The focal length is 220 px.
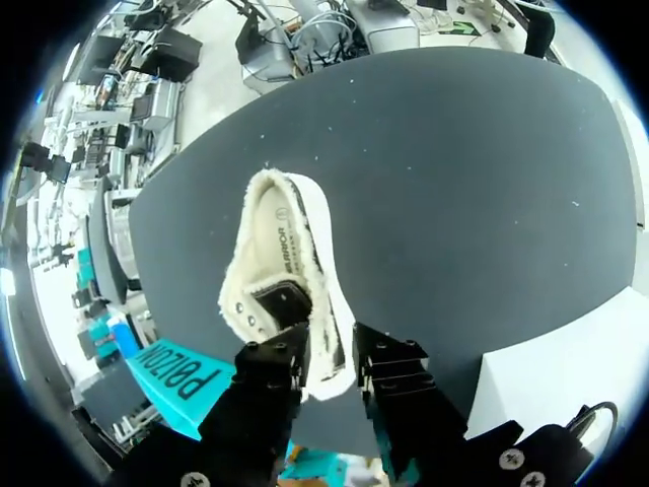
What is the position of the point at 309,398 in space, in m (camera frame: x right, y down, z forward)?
(-0.033, 0.246, 0.290)

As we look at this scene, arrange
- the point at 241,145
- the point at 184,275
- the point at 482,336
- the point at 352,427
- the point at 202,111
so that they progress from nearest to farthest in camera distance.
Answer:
the point at 482,336
the point at 241,145
the point at 352,427
the point at 184,275
the point at 202,111

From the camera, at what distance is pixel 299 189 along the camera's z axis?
0.612 ft

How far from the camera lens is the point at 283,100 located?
0.212 meters

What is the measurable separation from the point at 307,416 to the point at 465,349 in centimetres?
29.9

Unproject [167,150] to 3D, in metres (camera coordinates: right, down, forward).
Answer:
(-1.325, -0.804, 1.240)

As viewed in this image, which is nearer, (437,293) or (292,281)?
(292,281)

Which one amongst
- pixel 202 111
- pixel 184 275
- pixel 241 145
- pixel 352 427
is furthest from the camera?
pixel 202 111

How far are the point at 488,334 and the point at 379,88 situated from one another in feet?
0.979

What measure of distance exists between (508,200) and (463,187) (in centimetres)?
5.4

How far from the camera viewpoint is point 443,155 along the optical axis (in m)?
0.172

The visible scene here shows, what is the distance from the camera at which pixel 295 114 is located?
211mm

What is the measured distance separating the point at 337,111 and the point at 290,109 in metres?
0.059

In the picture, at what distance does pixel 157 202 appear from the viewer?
338 millimetres

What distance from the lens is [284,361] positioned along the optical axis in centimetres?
7.5

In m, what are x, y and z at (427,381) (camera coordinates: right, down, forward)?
(0.039, 0.053, 0.067)

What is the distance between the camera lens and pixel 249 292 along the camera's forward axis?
17.3cm

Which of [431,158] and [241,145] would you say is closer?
[431,158]

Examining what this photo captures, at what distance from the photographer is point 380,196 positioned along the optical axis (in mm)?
201

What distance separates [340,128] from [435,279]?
18.4 cm

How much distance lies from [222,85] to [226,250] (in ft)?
5.055

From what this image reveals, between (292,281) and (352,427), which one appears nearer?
(292,281)

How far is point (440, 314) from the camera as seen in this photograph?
0.201 metres
